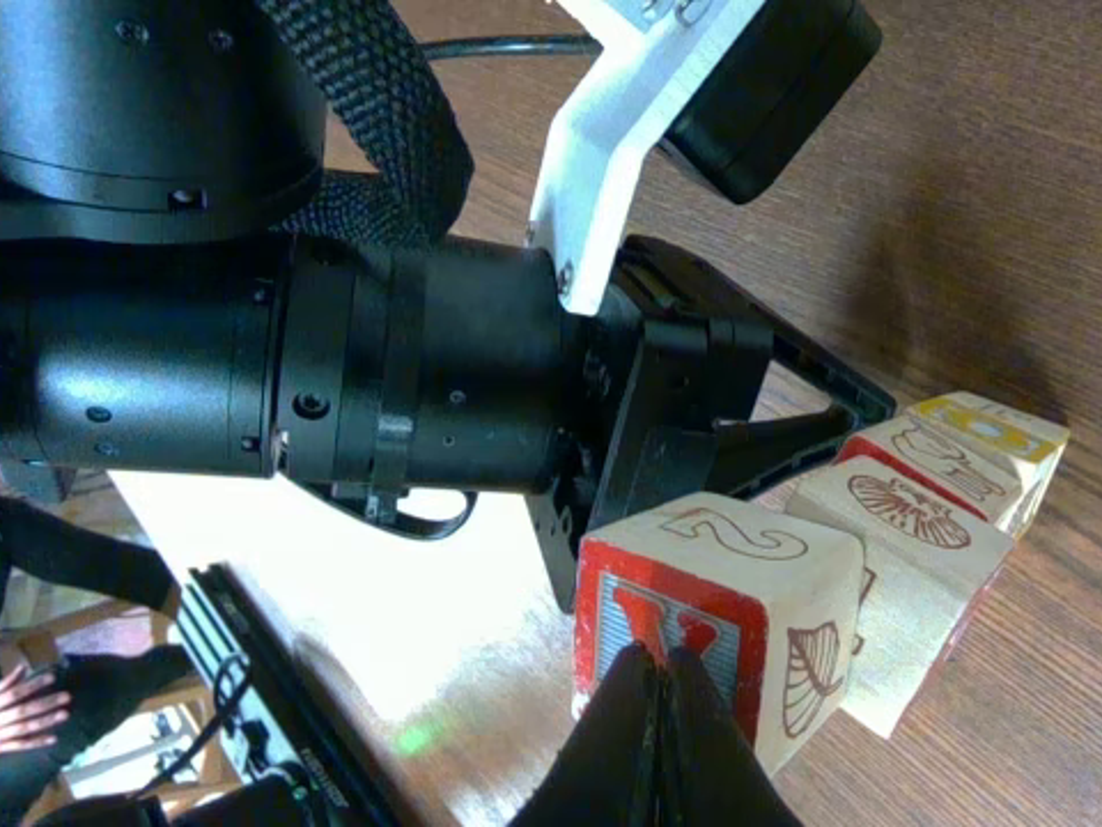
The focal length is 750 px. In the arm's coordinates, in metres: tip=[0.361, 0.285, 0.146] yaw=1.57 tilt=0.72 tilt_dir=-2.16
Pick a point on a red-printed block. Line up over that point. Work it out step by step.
Red-printed block: at (712, 575)
Spot straight below the gripper: (969, 509)
Gap right in the picture ≈ 0.007 m (measured in the arm's xy plane; from this camera angle, the point appears left of the landing spot)
Gap up in the picture ≈ 0.015 m (measured in the arm's xy plane; from this camera angle, the point appears below the landing spot)
Picture right, in the arm's axes = (cos(yaw), sin(yaw)) = (cos(1.57), sin(1.57)) = (0.001, 1.000)
Picture up, in the arm's axes = (-sin(yaw), cos(yaw)) = (-1.000, 0.001)
Move = gap right × picture right + gap up × picture up = 0.007 × (0.001, 1.000) + 0.015 × (-1.000, 0.001) = (-0.015, 0.007) m
New position = tip + move = (0.361, 0.285) + (-0.015, 0.007) = (0.346, 0.292) m
Length of the move = √((-0.015)² + 0.007²) = 0.017 m
Lined up before moving (within 0.02 m)? 0.017 < 0.02, so yes
